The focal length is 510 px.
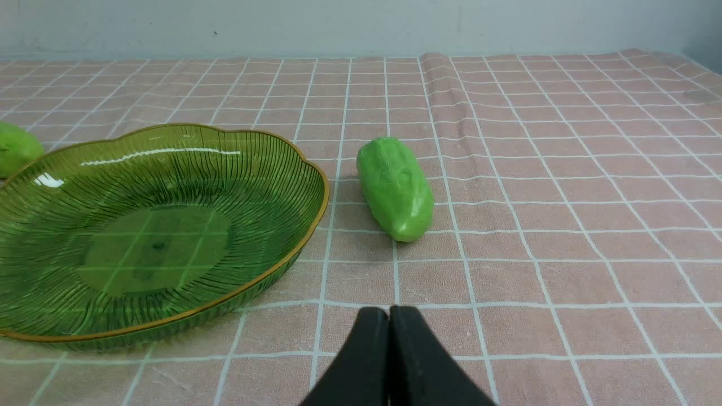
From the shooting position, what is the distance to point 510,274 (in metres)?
0.350

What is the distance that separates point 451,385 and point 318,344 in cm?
22.5

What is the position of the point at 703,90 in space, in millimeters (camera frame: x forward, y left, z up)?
(625, -403, 149)

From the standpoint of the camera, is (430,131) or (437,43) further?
(437,43)

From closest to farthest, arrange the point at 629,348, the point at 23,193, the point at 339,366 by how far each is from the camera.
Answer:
the point at 339,366 → the point at 629,348 → the point at 23,193

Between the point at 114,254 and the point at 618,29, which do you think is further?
the point at 618,29

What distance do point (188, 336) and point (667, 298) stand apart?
301mm

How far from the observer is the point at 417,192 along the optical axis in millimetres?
360

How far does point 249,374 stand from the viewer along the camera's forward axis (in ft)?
0.918

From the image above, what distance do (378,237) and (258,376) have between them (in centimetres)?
14.2

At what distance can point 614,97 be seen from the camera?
0.610m

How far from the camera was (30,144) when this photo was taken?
444 mm

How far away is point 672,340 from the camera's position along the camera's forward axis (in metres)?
0.303

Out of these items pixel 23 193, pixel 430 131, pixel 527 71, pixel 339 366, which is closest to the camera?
pixel 339 366

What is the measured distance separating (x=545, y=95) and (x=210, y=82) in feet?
1.370

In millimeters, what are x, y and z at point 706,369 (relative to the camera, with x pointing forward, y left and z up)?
(287, -187, -88)

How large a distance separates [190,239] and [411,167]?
17.3 centimetres

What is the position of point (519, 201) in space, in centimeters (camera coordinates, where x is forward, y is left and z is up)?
(42.5, -12.3, 0.9)

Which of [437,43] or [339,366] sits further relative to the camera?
[437,43]

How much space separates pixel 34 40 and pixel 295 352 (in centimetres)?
67.1

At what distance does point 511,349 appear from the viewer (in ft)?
0.971

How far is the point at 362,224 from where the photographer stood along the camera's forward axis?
397 mm

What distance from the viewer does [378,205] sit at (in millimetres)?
367
